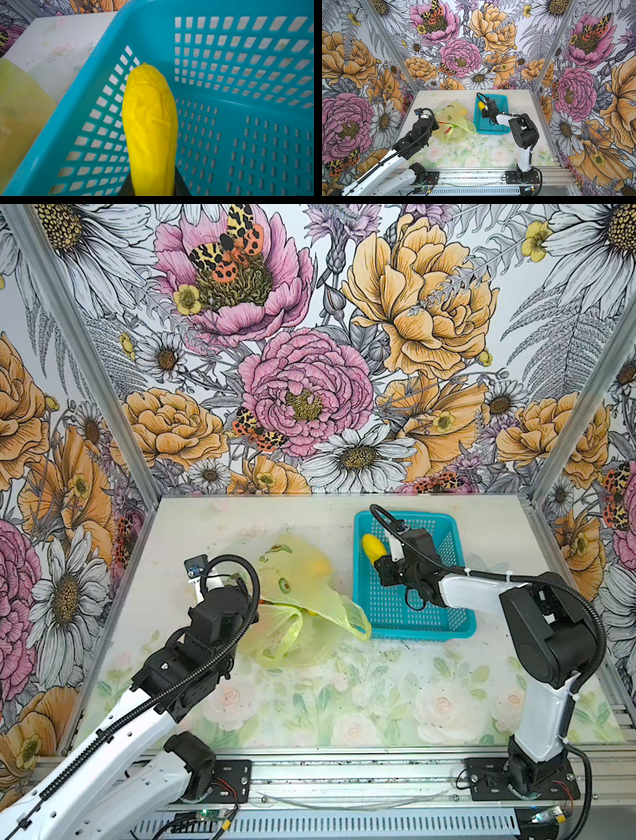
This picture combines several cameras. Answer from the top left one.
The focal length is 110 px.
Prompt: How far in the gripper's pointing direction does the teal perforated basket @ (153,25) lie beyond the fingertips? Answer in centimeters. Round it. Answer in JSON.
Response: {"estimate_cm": 7}

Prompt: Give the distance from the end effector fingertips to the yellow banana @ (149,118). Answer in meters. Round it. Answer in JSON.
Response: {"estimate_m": 0.05}

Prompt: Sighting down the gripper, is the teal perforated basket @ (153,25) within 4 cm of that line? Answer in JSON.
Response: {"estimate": false}

